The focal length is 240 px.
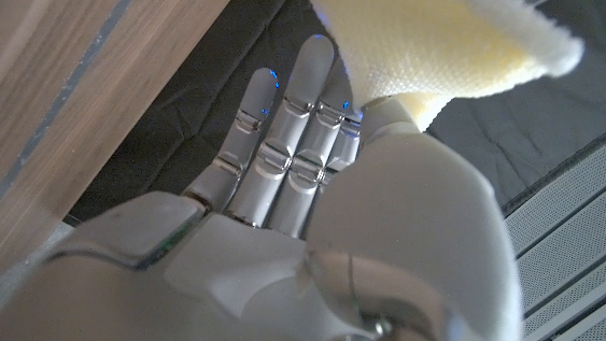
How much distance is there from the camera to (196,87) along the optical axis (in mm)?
518

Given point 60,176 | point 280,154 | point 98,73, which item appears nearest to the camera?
point 280,154

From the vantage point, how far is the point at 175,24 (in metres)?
0.369

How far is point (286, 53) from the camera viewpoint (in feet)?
1.672

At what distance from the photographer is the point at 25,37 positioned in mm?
189

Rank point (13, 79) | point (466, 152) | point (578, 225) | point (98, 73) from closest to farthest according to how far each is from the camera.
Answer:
1. point (13, 79)
2. point (98, 73)
3. point (466, 152)
4. point (578, 225)

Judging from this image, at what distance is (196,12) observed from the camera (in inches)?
15.67

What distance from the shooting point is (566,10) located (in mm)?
514

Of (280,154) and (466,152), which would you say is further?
(466,152)

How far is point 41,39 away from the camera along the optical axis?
0.202 meters

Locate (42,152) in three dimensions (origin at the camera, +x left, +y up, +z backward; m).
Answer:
(0.350, 0.023, -0.313)

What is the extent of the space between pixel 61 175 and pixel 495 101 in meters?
0.903

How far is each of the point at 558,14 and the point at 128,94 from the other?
0.849 m

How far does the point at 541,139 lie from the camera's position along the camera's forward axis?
2.037ft

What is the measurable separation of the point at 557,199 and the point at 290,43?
105.3 cm

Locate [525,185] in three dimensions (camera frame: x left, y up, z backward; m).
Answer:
(-0.606, -0.038, -0.667)

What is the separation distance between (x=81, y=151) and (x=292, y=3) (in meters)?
0.459

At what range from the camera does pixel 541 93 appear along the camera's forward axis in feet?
1.900

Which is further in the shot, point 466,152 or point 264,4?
point 466,152

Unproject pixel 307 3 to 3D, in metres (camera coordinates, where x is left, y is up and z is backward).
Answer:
(-0.008, 0.307, -0.484)

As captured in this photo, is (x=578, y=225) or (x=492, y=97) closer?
(x=492, y=97)

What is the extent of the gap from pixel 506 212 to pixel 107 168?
41.98 inches

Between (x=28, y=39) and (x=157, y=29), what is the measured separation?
0.170m
